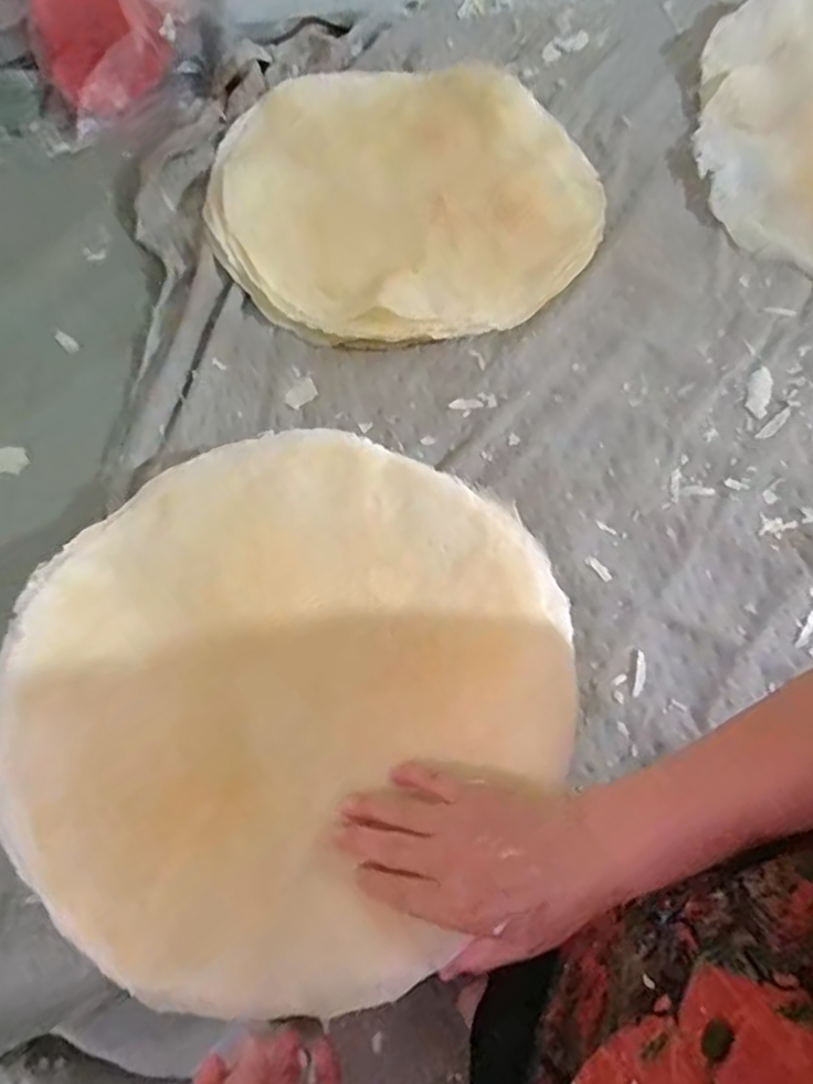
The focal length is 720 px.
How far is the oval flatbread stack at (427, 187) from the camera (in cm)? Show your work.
Opposite edges: (202, 209), (604, 209)
Physical span ≈ 42.1 cm
Span in pixels = 604 - 202 = 402 px
Depth = focal length × physical span / span in pixels = 720 × 42.1 / 402 = 75.4 cm
